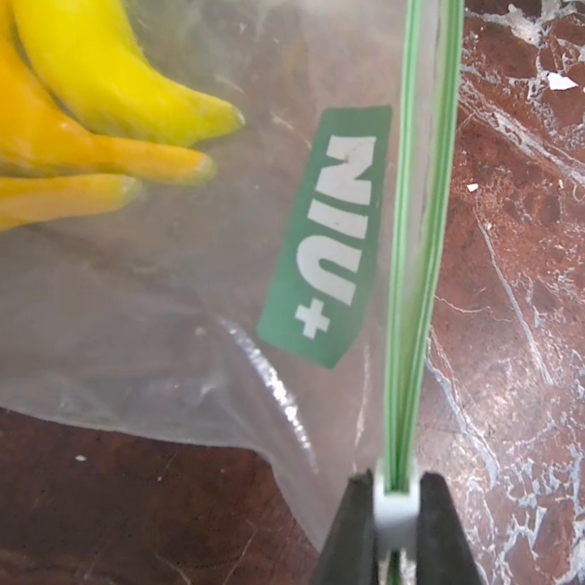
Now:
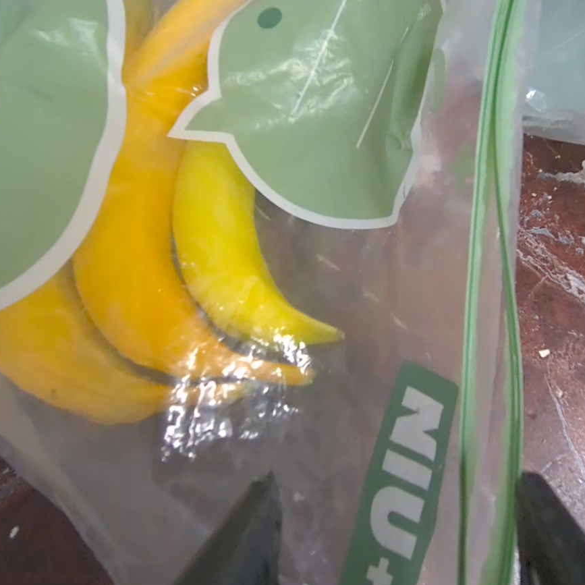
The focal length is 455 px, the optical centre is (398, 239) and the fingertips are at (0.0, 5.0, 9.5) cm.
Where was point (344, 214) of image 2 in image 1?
out of view
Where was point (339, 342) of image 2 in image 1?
[238, 129]
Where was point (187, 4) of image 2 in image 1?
out of view
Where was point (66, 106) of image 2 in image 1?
out of view
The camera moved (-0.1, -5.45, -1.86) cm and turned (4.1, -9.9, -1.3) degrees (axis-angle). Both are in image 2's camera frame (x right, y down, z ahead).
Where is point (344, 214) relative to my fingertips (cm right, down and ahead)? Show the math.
Match in image 1: out of view, so can't triangulate
Depth ≈ 16.4 cm
Right of the camera = (x − centre x) × depth / focal length = (344 − 398) × 16.4 / 455 = -1.9 cm
Down from the camera = (y − centre y) × depth / focal length = (214 − 239) × 16.4 / 455 = -0.9 cm
From the fingertips = (right, down, depth) − fingertips = (-1.9, -0.9, 16.4) − (0.0, 5.0, 9.5) = (-1.9, -5.9, 6.9) cm
Between the fingers? no
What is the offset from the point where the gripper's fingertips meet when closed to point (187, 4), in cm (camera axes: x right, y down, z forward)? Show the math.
Match in image 1: out of view, so can't triangulate
Depth ≈ 17.9 cm
Right of the camera ≈ -8.3 cm
Down from the camera ≈ -8.7 cm
From the fingertips = (right, down, depth) − fingertips = (-8.3, -8.7, 17.9) − (0.0, 5.0, 9.5) = (-8.3, -13.7, 8.4) cm
Between the fingers? no
